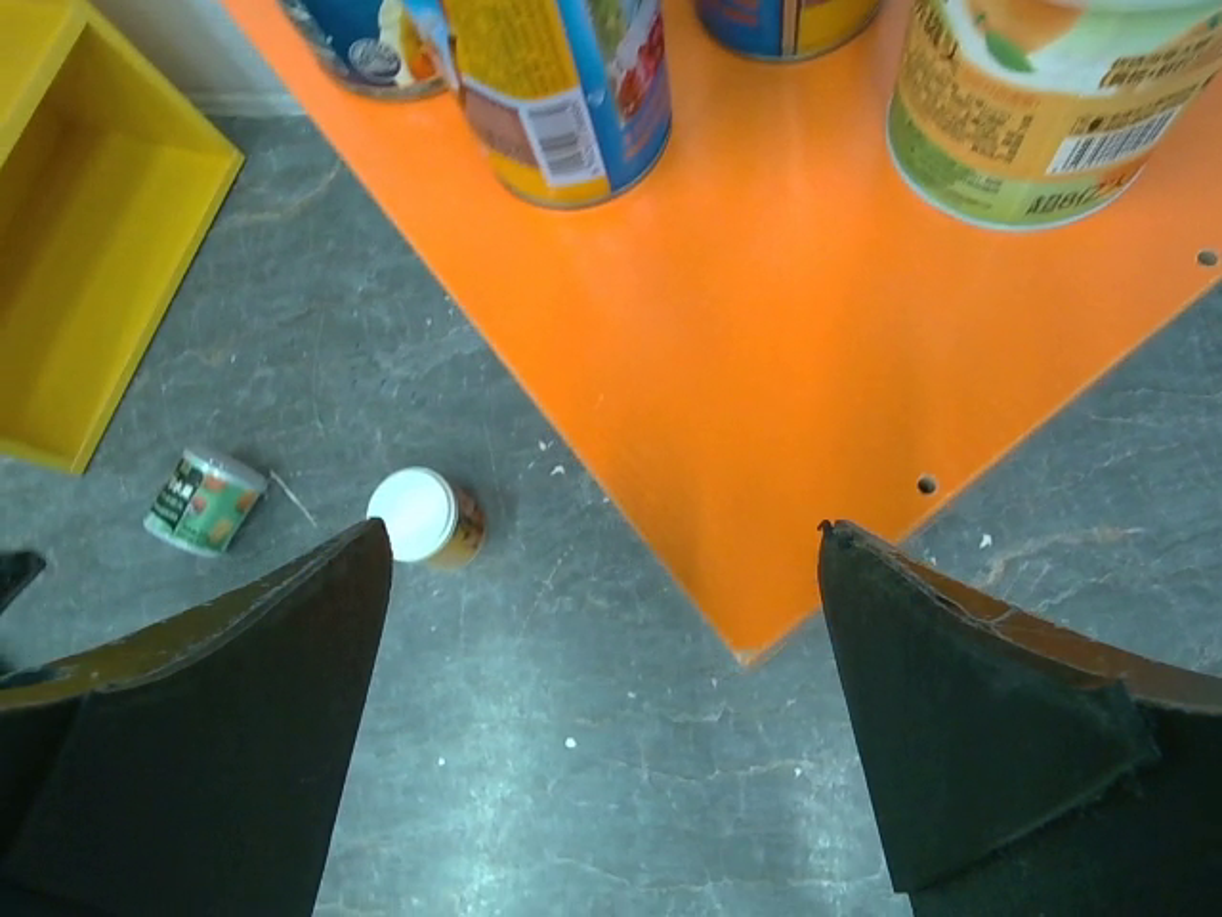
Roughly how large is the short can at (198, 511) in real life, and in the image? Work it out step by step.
Physical span ≈ 7.8 cm
Opposite edges: (177, 547), (231, 460)
Span in pixels = √((231 − 177)² + (547 − 460)²) = 102 px
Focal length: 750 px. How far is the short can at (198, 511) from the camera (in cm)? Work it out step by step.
Depth = focal length × physical span / span in pixels = 750 × 7.8 / 102 = 57.4 cm
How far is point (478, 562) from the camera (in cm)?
58.1
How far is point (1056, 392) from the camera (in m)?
0.200
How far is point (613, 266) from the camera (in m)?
0.237
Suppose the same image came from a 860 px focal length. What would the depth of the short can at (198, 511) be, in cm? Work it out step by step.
Depth = focal length × physical span / span in pixels = 860 × 7.8 / 102 = 65.8 cm
